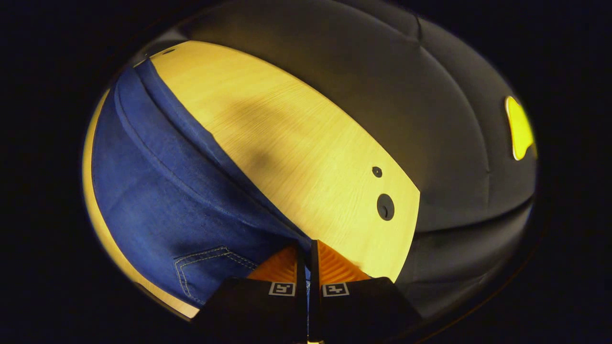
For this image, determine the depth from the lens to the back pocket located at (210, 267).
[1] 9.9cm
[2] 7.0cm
[1] 9.9cm
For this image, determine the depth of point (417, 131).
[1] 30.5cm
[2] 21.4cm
[2] 21.4cm
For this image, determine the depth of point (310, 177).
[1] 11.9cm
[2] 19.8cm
[2] 19.8cm
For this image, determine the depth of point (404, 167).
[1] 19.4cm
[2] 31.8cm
[2] 31.8cm
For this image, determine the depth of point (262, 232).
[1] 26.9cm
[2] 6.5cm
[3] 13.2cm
[3] 13.2cm
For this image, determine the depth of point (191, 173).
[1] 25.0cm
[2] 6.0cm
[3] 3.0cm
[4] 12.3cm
[4] 12.3cm
